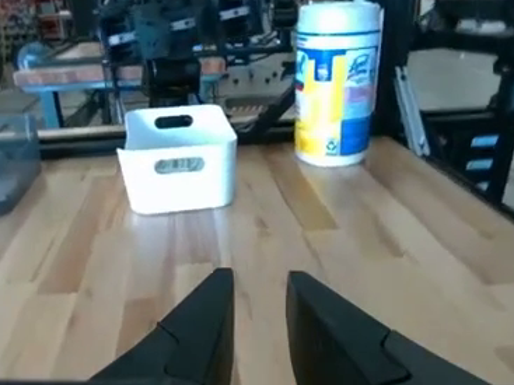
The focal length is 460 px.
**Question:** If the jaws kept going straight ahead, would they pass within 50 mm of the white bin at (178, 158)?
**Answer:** No

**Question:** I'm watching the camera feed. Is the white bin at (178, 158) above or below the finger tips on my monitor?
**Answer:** Above

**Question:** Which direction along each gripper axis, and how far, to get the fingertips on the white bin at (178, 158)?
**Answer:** Left 66 mm; down 59 mm; forward 404 mm

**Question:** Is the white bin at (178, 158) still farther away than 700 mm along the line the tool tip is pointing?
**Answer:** No

